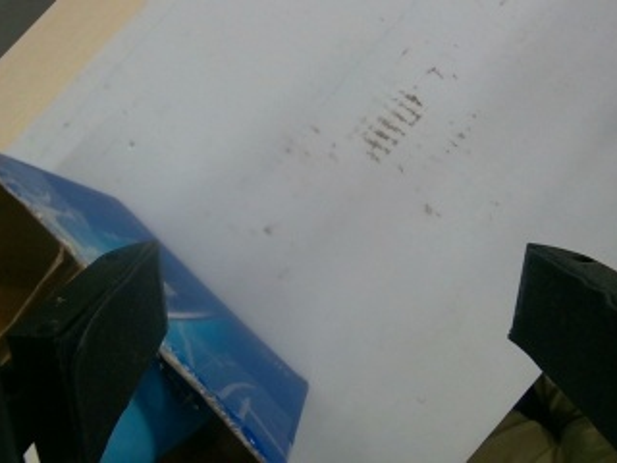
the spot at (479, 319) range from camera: 36.6 centimeters
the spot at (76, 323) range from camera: 6.3 centimeters
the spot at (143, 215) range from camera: 38.5 centimeters
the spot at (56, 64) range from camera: 42.2 centimeters
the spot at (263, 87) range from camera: 39.6 centimeters
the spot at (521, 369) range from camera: 36.1 centimeters
